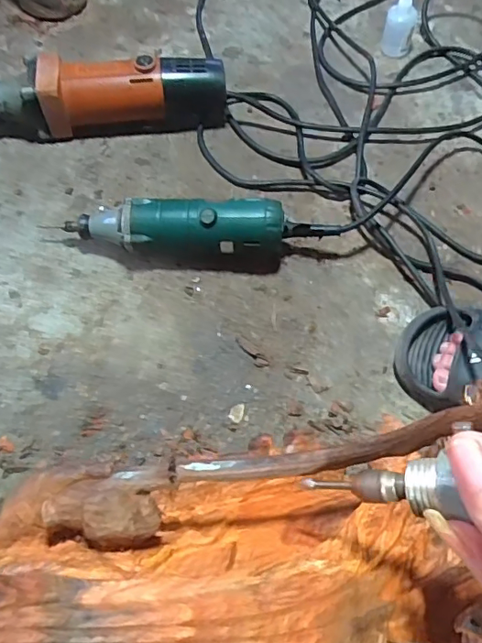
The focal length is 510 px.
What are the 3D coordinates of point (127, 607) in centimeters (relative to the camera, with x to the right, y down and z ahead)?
(-3.2, 8.0, 14.2)

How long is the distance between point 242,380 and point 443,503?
0.312m

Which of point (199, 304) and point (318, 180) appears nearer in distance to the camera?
point (199, 304)

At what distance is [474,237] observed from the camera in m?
0.537

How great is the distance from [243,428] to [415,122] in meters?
0.424

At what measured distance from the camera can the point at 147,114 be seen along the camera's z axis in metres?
0.566

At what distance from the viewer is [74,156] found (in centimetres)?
56.5

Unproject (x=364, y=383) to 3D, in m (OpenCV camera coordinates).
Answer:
(0.113, 0.057, 0.467)

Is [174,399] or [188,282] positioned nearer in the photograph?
[174,399]

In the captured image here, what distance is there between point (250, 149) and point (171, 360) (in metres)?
0.271

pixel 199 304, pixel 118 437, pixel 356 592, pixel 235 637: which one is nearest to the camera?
pixel 235 637

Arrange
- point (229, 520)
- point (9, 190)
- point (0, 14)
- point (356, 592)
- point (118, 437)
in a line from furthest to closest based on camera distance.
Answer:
point (0, 14) > point (9, 190) > point (118, 437) > point (229, 520) > point (356, 592)

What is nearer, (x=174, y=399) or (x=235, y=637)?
(x=235, y=637)

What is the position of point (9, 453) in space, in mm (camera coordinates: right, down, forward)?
(-191, 109, 420)

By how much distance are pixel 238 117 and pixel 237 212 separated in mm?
197

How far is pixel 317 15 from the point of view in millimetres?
696

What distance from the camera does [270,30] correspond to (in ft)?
2.248

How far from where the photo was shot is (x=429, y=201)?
560 mm

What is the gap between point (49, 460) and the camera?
0.420 metres

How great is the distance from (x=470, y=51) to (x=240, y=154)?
1.128 feet

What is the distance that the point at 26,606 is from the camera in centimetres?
13.1

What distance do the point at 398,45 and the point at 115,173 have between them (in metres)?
0.405

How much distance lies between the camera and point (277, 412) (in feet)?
1.467
